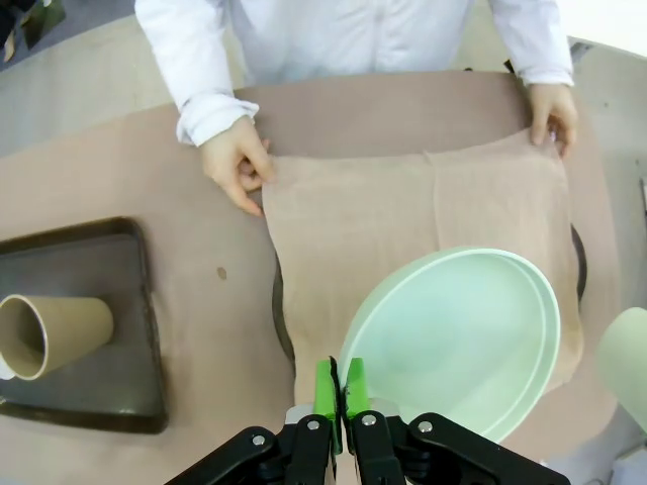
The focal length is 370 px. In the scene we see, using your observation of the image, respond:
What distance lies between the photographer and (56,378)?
0.396m

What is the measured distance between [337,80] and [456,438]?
1.546ft

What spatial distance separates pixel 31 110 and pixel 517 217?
172.7 centimetres

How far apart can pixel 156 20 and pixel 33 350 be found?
385mm

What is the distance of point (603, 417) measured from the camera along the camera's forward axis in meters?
0.463

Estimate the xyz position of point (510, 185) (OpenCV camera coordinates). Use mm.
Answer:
(272, -92, 466)

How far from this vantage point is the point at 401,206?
45.9cm

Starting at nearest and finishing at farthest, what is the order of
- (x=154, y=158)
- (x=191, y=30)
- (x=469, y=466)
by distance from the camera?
1. (x=469, y=466)
2. (x=191, y=30)
3. (x=154, y=158)

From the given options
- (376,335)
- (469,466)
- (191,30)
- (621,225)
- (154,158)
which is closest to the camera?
(469,466)

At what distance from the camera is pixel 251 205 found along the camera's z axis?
41.6cm

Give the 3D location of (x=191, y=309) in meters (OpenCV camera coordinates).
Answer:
(-0.155, 0.073, 0.429)

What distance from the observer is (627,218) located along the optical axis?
1183 millimetres

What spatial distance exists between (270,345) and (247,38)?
394 mm

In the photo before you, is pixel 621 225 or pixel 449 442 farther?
pixel 621 225

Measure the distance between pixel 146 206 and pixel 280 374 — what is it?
0.270m

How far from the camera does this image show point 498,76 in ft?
1.636

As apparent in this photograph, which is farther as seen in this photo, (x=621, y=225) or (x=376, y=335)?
(x=621, y=225)

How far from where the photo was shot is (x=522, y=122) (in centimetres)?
49.9

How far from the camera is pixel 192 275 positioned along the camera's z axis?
0.431 metres

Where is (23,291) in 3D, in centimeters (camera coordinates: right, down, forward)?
(-41.2, 5.8, 39.5)

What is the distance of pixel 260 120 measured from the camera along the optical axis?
1.472 ft

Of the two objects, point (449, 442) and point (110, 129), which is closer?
point (449, 442)

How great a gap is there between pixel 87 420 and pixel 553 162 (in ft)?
2.525
